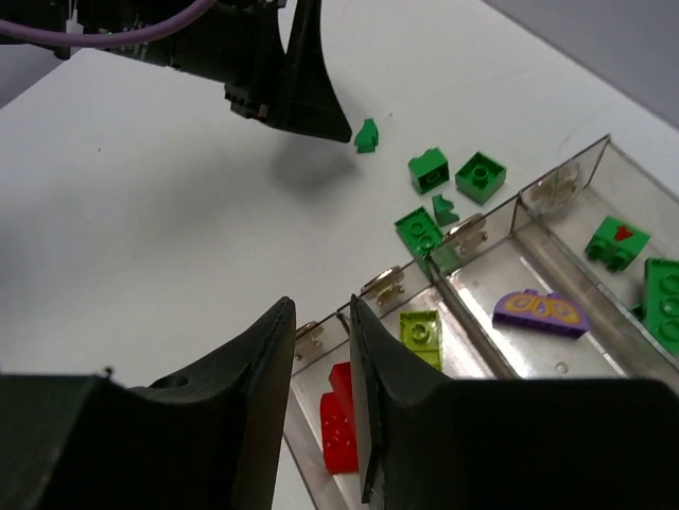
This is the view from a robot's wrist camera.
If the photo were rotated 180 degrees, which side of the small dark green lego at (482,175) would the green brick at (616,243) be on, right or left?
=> left
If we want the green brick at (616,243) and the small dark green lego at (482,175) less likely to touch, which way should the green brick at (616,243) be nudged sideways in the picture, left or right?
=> right
